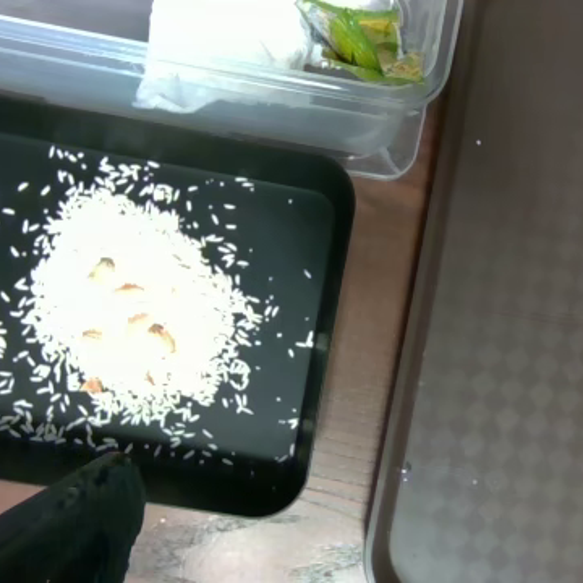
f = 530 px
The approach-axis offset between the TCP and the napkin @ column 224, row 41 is 26.1 cm.
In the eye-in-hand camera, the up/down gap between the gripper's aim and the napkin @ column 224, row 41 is 7.0 cm up.
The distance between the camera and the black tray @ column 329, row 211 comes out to 31.2 cm.
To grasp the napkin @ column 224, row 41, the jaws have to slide left.
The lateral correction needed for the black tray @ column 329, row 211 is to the left.
